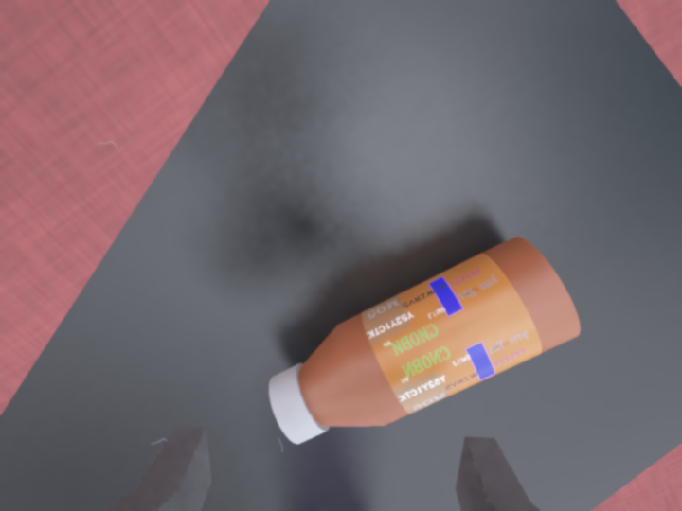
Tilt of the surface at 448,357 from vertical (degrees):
73
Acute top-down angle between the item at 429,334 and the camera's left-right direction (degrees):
28
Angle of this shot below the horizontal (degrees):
66
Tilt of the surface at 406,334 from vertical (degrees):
37
